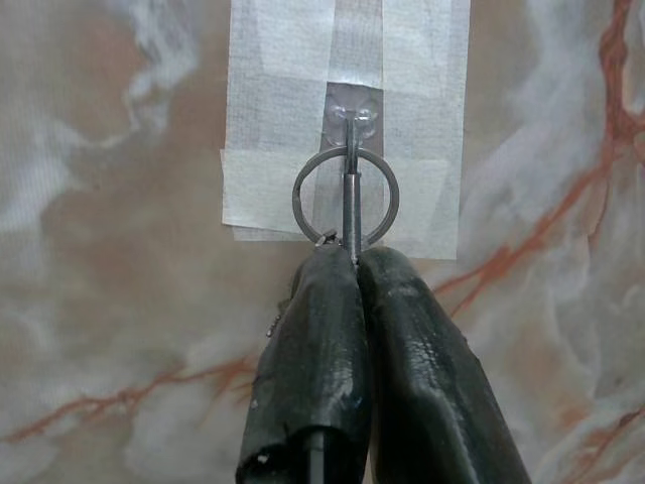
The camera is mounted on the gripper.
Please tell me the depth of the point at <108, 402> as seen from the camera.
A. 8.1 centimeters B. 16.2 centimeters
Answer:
B
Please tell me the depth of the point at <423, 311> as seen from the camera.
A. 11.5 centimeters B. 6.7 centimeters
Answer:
B
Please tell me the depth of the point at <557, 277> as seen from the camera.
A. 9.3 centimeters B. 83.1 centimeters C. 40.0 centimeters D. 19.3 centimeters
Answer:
D
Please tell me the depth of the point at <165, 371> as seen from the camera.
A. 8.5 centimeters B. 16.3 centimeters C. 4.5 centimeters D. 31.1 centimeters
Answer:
B
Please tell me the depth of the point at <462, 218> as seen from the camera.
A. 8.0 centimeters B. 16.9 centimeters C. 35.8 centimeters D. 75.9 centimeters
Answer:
B
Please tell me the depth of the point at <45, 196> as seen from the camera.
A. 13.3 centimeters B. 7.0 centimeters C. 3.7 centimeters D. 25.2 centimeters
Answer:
A
